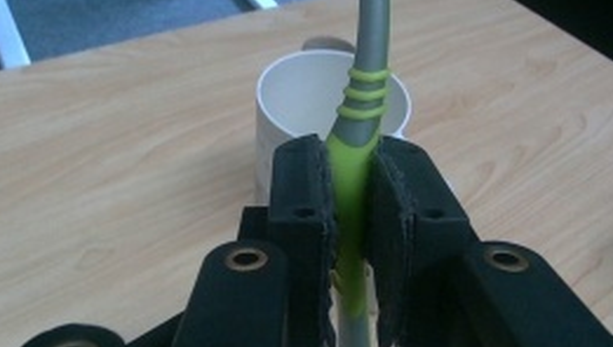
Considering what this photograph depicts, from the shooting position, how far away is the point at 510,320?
61 mm

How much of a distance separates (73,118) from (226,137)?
0.352 feet

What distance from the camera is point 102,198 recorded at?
12.16 inches

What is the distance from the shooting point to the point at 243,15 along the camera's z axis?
0.469 metres

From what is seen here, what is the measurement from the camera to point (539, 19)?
1.771 feet

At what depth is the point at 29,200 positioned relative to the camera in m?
0.300

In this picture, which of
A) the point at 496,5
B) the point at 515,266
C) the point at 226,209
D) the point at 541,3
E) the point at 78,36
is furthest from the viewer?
the point at 78,36

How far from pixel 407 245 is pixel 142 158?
285 mm

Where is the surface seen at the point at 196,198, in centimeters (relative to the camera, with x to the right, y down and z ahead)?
(-6.9, 1.5, 31.8)

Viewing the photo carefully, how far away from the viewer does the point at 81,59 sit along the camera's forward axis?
1.303 ft

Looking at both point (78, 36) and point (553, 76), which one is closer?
point (553, 76)

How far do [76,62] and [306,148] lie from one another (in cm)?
35.2

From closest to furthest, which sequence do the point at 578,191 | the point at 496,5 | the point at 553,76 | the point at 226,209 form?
the point at 226,209 → the point at 578,191 → the point at 553,76 → the point at 496,5

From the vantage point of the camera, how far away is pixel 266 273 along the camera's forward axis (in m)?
0.070

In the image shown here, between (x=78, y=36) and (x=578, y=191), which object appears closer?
(x=578, y=191)

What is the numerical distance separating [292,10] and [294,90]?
0.237 metres

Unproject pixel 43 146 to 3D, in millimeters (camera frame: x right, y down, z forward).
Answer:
(-173, -18, 331)

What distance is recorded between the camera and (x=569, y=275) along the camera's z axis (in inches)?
12.45

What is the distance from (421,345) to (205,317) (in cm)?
3.9

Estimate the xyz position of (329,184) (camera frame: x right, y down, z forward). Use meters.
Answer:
(0.004, 0.002, 0.093)

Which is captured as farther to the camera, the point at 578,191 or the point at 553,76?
the point at 553,76

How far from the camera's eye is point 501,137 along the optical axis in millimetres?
398

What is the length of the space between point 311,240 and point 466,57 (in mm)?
435
